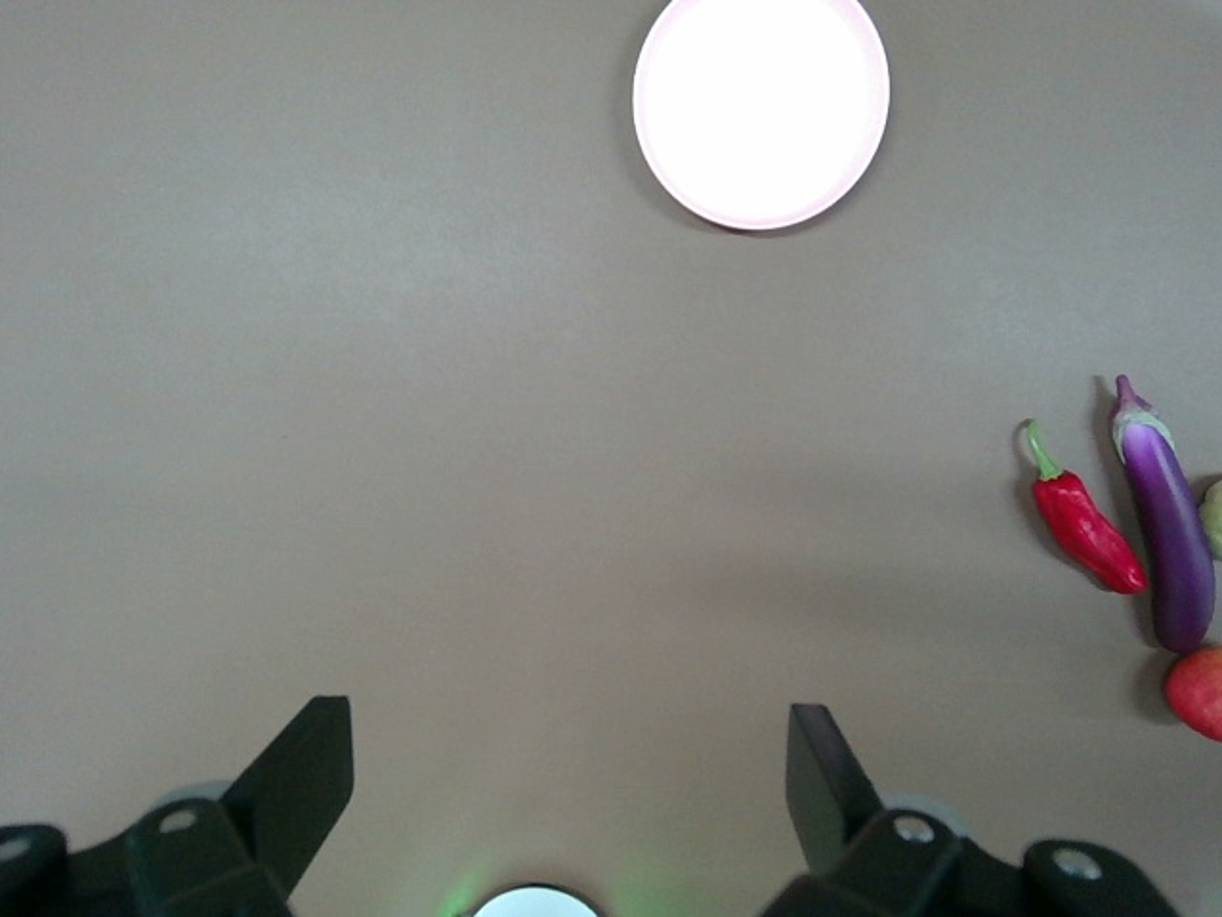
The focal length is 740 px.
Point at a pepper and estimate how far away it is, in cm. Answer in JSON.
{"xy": [1072, 514], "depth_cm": 61.5}
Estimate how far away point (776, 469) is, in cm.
64.4
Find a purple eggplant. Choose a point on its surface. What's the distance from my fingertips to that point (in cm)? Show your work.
Where the fingertips would meet: pixel (570, 746), depth: about 16.4 cm
Purple eggplant: pixel (1177, 545), depth: about 61.3 cm
Ahead = object depth - fingertip depth = 61.3 - 16.4 = 44.9 cm
Right of the fingertips: about 47.9 cm
Down from the fingertips: about 0.4 cm
Straight-line distance = sqrt(ahead^2 + right^2 + down^2) = sqrt(44.9^2 + 47.9^2 + 0.4^2) = 65.7 cm
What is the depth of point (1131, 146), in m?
0.59
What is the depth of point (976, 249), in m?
0.61
